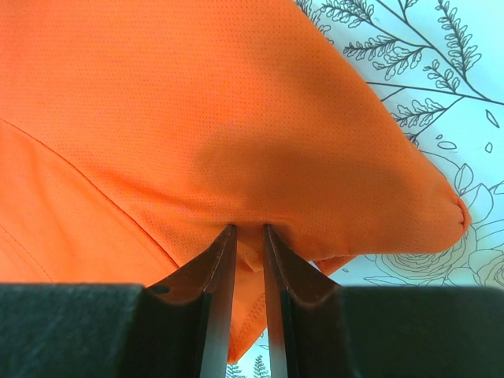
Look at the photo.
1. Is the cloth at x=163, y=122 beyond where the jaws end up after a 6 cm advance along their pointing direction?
no
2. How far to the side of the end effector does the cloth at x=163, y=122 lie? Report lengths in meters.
0.038 m left, roughly.
